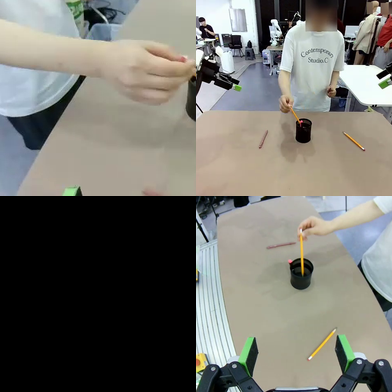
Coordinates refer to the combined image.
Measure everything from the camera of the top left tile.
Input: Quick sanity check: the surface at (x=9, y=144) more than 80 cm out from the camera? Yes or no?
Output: yes
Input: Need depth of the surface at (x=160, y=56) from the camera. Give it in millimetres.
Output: 398 mm
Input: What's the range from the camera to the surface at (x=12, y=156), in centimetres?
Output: 173.7 cm
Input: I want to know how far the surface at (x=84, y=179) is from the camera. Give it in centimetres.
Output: 49.8 cm
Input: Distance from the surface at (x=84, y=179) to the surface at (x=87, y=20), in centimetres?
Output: 189.6 cm
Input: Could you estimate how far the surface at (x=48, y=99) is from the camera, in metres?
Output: 0.790 m
